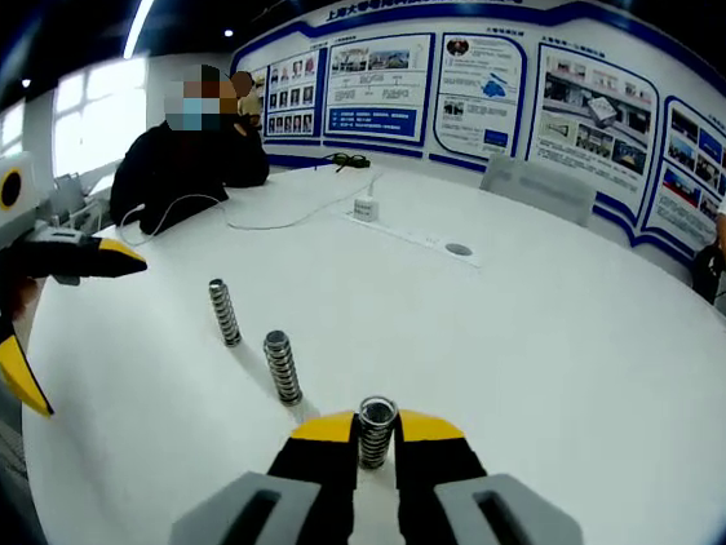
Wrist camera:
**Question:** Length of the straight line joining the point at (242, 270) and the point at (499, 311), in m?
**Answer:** ~0.30 m

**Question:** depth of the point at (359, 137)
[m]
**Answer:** About 2.45 m.

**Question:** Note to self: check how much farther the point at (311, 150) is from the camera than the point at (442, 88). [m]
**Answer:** The point at (311, 150) is 1.17 m farther back.

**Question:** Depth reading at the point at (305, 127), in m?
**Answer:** 2.83 m or so.

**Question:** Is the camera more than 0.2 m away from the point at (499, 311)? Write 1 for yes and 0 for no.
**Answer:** 1

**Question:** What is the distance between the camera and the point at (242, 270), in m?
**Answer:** Maybe 0.31 m.

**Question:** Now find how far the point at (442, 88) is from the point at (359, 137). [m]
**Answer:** approx 0.97 m

